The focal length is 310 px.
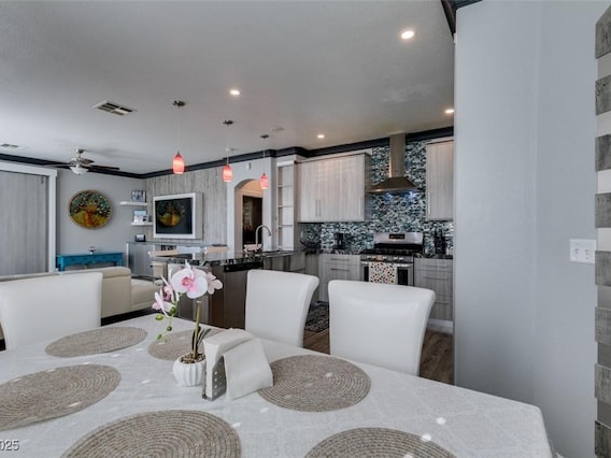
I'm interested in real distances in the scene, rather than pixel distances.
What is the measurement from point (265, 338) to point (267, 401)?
784 millimetres

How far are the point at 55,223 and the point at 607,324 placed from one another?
26.0 ft

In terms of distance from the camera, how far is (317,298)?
483 centimetres

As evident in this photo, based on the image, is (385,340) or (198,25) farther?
(198,25)

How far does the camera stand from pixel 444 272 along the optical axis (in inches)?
151

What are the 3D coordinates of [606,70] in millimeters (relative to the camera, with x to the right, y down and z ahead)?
(1305, -689, 1361)

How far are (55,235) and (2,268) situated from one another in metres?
0.95

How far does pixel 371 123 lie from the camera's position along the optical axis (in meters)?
4.01

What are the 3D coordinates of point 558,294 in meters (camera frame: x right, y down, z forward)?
(1.23, 0.32, 1.52)

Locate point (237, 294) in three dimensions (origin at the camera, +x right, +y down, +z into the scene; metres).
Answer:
(-0.68, 0.65, 3.10)

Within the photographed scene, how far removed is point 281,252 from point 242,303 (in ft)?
3.87

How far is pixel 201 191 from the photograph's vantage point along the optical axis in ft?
21.5

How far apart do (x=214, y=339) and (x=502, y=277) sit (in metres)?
1.52

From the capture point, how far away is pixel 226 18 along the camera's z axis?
6.51ft

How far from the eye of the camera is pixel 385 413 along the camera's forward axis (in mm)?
841

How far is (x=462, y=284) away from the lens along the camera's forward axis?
5.86ft

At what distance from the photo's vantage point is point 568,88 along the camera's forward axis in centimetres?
150

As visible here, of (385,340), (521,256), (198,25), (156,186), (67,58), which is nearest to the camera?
(385,340)

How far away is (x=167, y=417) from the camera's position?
815mm

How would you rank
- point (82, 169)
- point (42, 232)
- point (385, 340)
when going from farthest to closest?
point (42, 232), point (82, 169), point (385, 340)

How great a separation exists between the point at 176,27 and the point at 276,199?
3378mm

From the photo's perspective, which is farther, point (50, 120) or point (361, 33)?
point (50, 120)

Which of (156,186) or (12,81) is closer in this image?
(12,81)
